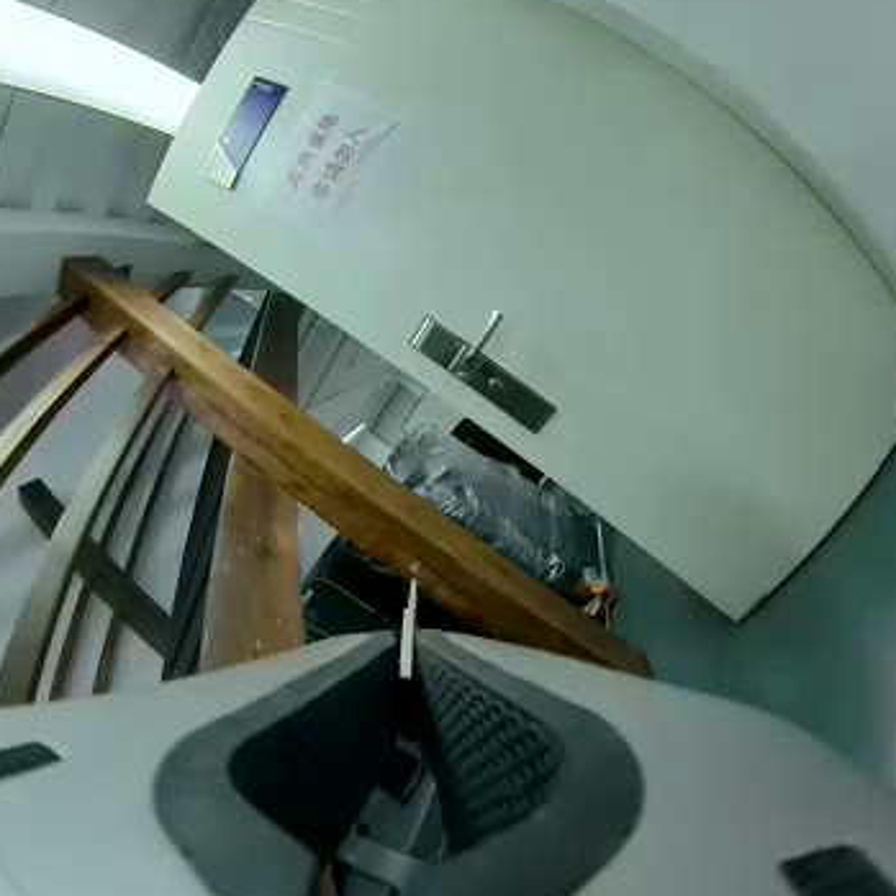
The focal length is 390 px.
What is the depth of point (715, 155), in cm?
54.9
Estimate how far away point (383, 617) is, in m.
1.395
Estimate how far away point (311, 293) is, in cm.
85.2
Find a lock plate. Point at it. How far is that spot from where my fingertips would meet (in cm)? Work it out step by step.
Where the fingertips would meet: pixel (380, 633), depth ≈ 10.7 cm
Lock plate: pixel (483, 365), depth ≈ 80.7 cm
Ahead = object depth - fingertip depth = 80.7 - 10.7 = 70.0 cm
Right of the fingertips ≈ 17.5 cm
Down from the fingertips ≈ -23.3 cm
Straight-line distance = √(ahead² + right² + down²) = √(70.0² + 17.5² + (-23.3)²) = 75.8 cm
